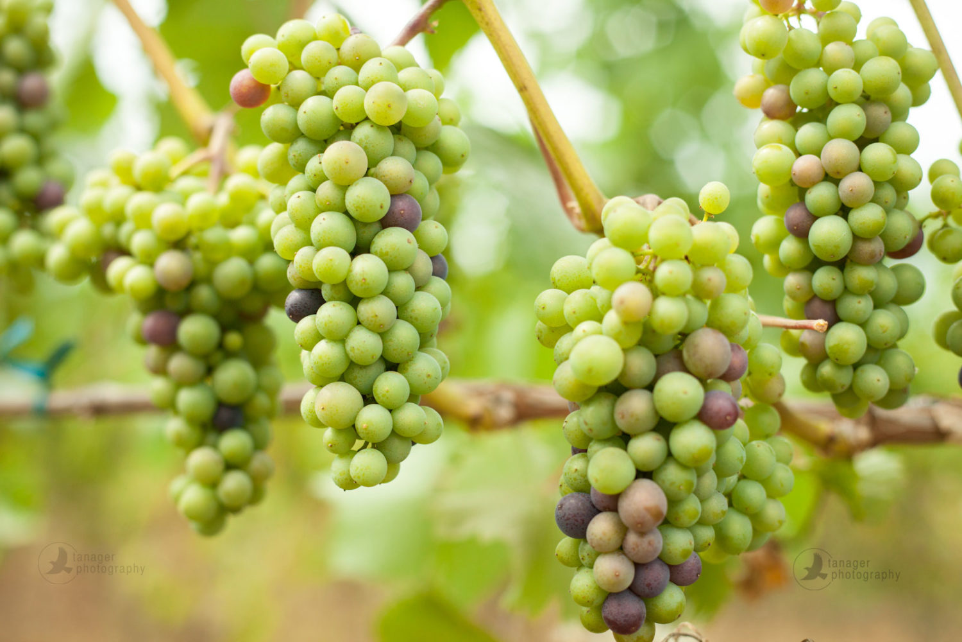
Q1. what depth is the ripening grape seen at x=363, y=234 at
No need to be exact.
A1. 30 cm.

